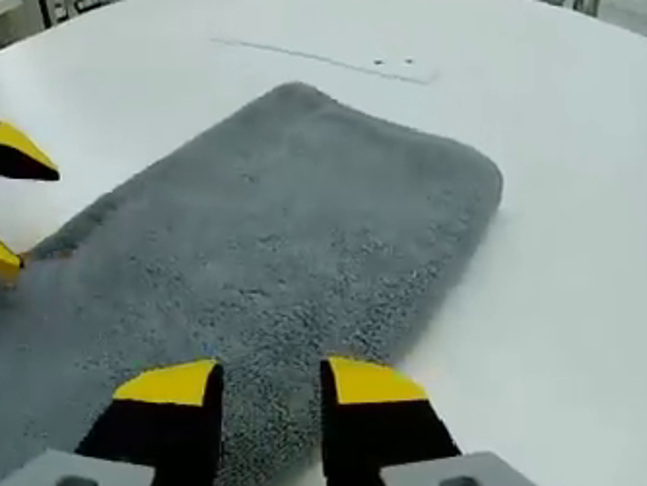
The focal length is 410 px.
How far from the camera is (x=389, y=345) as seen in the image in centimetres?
16.8

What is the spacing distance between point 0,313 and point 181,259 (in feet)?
0.34

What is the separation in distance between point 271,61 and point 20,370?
0.38m

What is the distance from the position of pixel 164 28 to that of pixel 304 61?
0.919 feet

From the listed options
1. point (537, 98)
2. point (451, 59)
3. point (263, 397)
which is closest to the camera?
point (263, 397)

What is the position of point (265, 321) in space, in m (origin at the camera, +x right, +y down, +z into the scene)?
(-0.024, 0.033, 0.171)

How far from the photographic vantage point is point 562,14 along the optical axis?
0.64 meters

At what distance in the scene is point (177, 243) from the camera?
199 mm

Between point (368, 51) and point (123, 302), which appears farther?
point (368, 51)

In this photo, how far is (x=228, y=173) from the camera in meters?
0.23

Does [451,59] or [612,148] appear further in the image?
[451,59]

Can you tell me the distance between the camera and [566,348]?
0.18 metres

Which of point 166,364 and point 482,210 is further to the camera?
point 482,210

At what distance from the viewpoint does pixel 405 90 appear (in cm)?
35.7

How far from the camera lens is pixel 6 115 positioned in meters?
0.34

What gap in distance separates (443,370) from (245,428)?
0.09m

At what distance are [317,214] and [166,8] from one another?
63.2 cm

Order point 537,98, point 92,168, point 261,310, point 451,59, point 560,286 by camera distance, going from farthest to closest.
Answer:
point 451,59, point 537,98, point 92,168, point 560,286, point 261,310

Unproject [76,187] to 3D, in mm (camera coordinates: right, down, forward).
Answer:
(-176, -35, 255)

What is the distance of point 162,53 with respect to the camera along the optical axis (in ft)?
1.45

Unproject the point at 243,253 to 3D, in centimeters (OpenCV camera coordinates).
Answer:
(-3.8, 0.5, 19.7)

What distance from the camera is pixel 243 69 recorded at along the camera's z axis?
0.39 metres

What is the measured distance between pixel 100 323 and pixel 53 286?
1.53 inches
